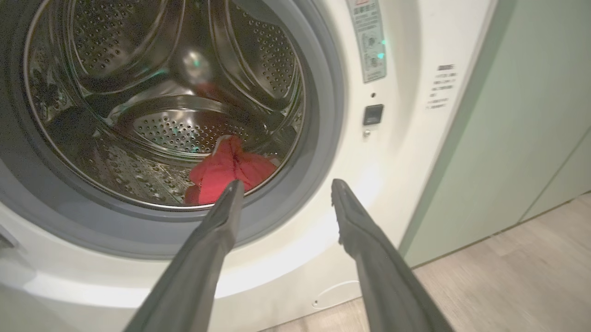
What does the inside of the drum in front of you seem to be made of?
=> Shiny metal
Does the camera see point (x=525, y=134) at a greater distance than the washing machine at (x=406, y=152)? (yes/no)
=> yes
Find the distance between the red clothes at (x=229, y=168) and the camera. (in centimetres)
=> 44.5
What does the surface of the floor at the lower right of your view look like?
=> It has a pale, wood-like grain.
Please report the distance between the lens and point (x=394, y=255). (in centimetres)
=> 6.5
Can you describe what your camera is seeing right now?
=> I see my two dark gripper fingers in front of an open, white front-loading washing machine with a red piece of fabric inside, next to a pale green panel and a light floor.
Depth estimate for point (x=68, y=165), please. (in centimetres)
=> 25.5
